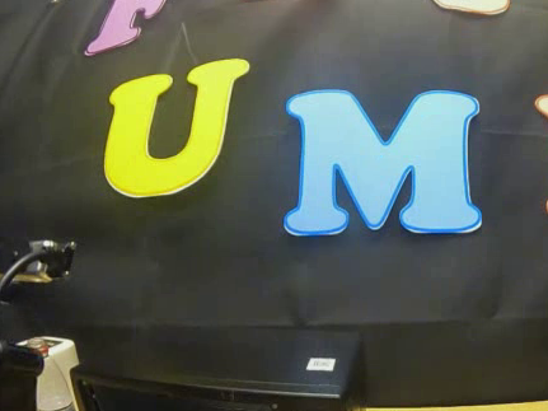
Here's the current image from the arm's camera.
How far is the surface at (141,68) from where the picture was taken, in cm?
87.6 centimetres or so.
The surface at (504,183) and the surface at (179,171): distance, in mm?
Best guess: 606 millimetres.
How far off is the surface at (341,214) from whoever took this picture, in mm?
About 704 millimetres from the camera.
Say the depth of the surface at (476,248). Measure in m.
I'd estimate 0.629 metres.
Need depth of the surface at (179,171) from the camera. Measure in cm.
Roughly 80.1 centimetres from the viewpoint.
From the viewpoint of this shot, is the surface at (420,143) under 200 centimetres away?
Yes
